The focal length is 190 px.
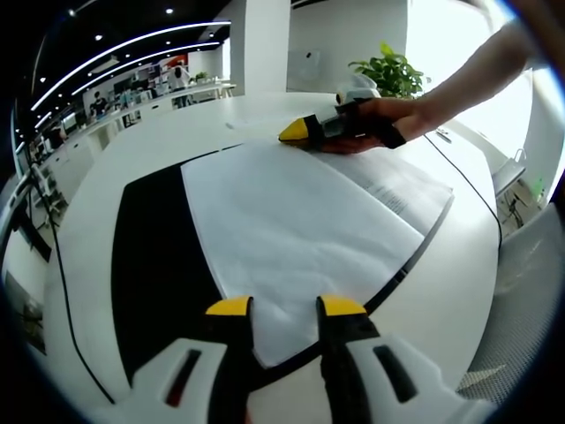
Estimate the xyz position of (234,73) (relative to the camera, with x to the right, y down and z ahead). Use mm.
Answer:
(-793, -2164, 2245)

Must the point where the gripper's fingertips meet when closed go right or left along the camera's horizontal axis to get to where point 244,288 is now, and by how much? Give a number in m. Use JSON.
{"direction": "left", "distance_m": 0.034}

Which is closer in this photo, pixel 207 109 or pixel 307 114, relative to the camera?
pixel 307 114

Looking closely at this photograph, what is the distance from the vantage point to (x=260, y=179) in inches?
9.01

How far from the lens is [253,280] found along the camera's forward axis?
0.134 meters

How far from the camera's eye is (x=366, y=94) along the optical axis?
239 millimetres

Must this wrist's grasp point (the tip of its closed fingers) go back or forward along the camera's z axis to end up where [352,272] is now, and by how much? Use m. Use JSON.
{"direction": "forward", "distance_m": 0.023}

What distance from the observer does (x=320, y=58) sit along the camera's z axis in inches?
89.84

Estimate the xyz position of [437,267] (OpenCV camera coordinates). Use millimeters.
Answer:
(160, 58, 141)

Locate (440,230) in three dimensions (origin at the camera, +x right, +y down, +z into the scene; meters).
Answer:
(0.203, 0.024, 0.178)

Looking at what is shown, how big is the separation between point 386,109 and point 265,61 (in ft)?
9.270

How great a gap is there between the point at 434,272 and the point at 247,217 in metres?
0.203

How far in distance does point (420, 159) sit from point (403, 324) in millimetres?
389

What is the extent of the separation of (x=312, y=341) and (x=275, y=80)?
3.162 meters

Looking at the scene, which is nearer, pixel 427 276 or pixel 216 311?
pixel 216 311

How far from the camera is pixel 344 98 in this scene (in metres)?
0.257

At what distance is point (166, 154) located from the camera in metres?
0.307

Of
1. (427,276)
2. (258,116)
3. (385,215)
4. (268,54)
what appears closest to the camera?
(427,276)

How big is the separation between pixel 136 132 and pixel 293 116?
0.584 m

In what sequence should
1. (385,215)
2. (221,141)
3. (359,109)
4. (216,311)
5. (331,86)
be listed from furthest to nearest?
(331,86), (221,141), (359,109), (385,215), (216,311)

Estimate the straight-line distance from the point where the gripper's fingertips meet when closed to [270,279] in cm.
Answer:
2.5

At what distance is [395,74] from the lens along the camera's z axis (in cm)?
52.8

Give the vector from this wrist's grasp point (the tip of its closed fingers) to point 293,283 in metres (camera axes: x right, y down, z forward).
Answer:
(0.003, -0.005, 0.017)

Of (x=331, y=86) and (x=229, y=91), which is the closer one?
(x=229, y=91)

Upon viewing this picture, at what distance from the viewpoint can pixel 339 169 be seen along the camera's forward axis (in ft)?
0.801

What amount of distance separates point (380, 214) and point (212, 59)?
7283 millimetres

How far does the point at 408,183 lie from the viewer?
0.232 meters
